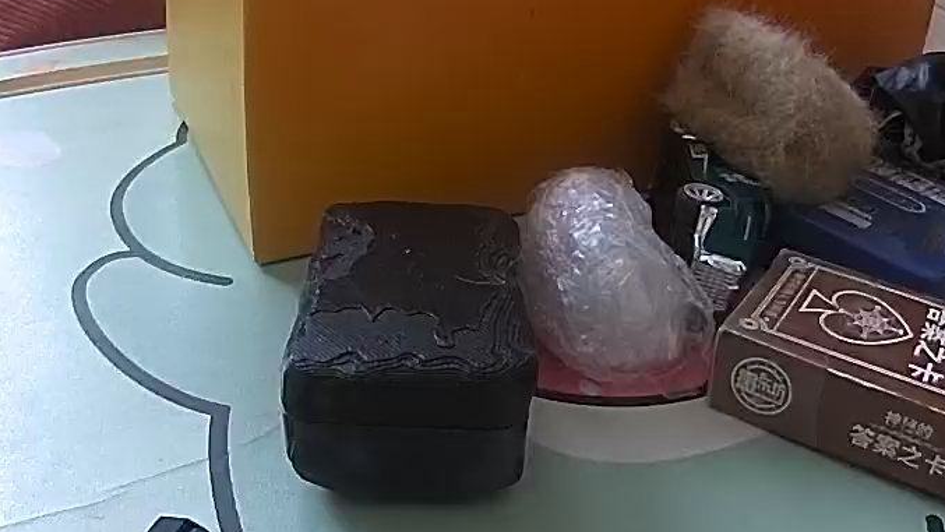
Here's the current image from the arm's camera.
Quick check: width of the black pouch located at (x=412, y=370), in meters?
0.036 m.
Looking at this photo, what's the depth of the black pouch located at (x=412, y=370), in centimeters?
11.8 cm.
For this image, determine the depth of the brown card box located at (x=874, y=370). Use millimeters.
145 mm.
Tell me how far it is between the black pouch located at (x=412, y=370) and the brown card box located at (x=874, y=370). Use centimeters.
8.1 cm.
